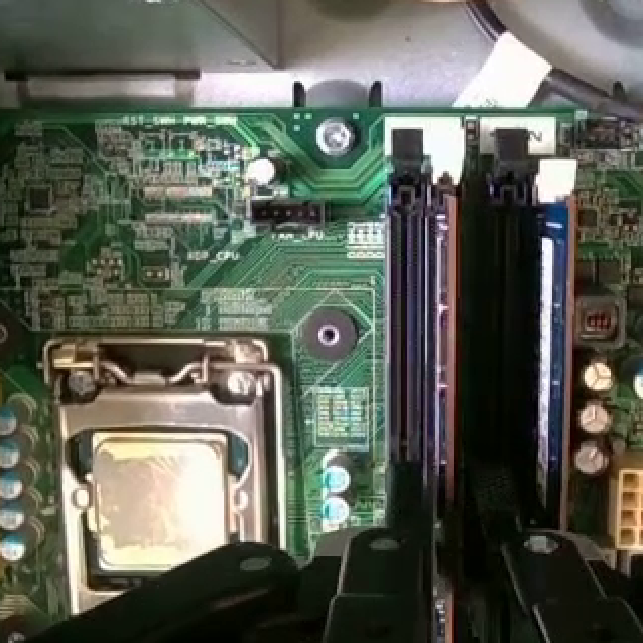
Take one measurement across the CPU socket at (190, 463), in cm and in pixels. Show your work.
Actual size ≈ 4.9 cm
Endpoints: (62, 476), (280, 454)
Size in the image = √((280 - 62)² + (476 - 454)²) = 219 px
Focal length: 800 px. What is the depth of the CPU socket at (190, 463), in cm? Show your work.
Distance = focal length × actual size / size in the image = 800 × 4.9 / 219 = 17.9 cm
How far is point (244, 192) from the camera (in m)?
0.174
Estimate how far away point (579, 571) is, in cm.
10.8
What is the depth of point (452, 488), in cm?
15.0
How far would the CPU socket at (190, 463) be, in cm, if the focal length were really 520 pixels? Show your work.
Distance = focal length × actual size / size in the image = 520 × 4.9 / 219 = 11.6 cm
